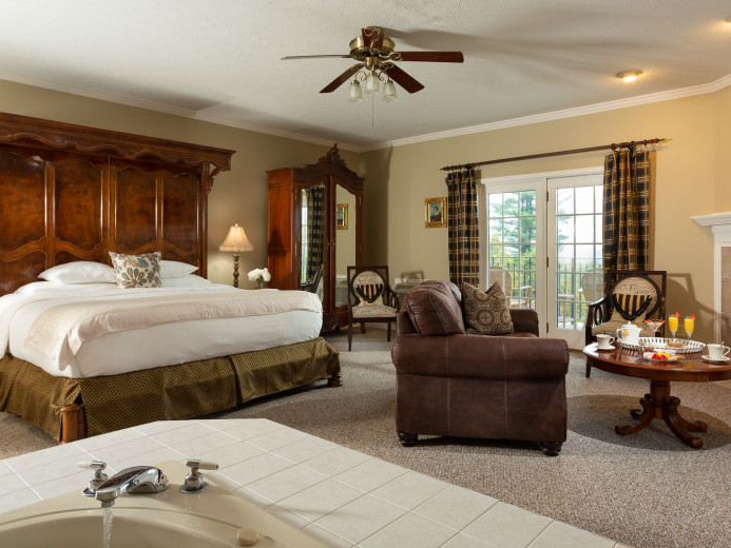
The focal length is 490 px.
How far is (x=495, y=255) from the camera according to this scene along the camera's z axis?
590cm

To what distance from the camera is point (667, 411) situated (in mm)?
2815

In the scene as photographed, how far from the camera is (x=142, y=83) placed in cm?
448

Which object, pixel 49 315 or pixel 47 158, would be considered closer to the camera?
pixel 49 315

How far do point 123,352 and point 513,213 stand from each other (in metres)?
4.36

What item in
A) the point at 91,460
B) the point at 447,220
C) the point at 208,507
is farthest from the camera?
the point at 447,220

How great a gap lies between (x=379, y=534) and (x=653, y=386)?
261 centimetres

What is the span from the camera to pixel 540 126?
213 inches

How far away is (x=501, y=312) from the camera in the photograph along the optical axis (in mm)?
3485

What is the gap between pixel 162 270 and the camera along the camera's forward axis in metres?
4.63

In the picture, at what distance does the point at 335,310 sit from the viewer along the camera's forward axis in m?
6.17

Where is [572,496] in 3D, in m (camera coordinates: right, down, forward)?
(0.91, 0.98, 2.14)

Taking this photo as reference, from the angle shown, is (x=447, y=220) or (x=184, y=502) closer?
(x=184, y=502)

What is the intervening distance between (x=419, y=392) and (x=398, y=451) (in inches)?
13.2

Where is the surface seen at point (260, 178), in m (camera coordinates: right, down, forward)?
(-1.26, -1.14, 5.99)

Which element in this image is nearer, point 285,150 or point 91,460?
point 91,460

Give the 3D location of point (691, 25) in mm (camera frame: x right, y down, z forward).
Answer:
(2200, -1676, 3247)

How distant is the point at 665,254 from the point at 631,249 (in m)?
0.33

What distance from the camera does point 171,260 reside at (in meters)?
4.94

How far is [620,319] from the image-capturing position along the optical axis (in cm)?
437

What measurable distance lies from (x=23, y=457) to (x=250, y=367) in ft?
7.66

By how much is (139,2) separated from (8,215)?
2.11 metres

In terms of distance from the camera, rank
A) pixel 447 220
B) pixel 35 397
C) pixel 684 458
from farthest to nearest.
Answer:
pixel 447 220
pixel 35 397
pixel 684 458
